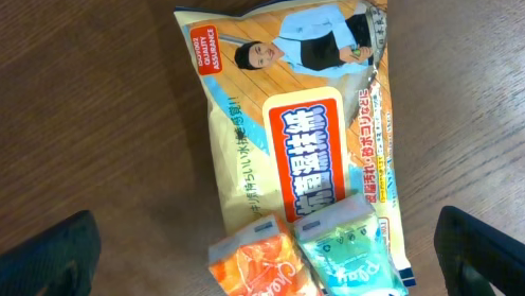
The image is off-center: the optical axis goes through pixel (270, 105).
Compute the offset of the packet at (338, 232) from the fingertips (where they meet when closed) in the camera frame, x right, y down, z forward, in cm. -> [4.3, 4.5, 11.7]
